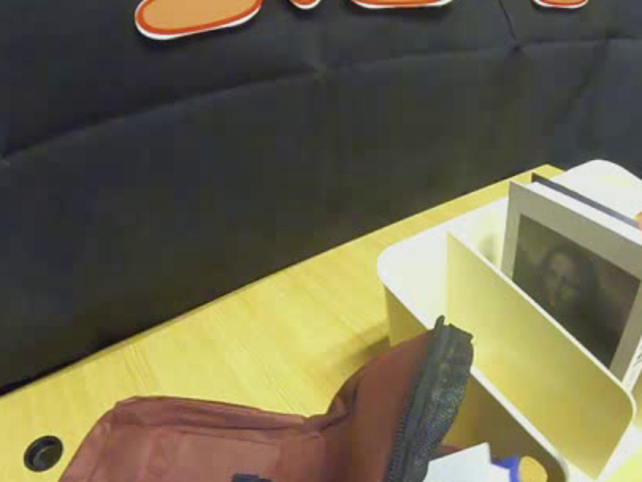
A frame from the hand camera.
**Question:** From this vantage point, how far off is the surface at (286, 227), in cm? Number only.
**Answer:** 66.2

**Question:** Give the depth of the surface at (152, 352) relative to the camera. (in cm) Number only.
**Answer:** 60.4

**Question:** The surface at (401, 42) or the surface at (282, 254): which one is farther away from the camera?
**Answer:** surface at (282, 254)

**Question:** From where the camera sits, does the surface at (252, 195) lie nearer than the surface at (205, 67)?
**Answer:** No.

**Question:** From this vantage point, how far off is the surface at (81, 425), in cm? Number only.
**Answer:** 51.1

